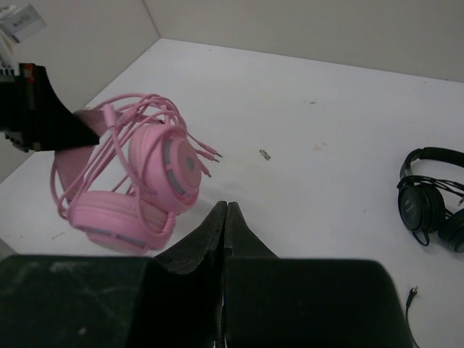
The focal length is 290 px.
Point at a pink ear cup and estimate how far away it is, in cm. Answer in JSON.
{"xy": [105, 215], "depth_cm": 26.8}
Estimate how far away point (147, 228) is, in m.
0.276
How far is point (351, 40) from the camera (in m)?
0.611
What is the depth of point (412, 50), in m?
0.562
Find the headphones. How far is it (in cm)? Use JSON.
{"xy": [133, 221], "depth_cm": 27.0}
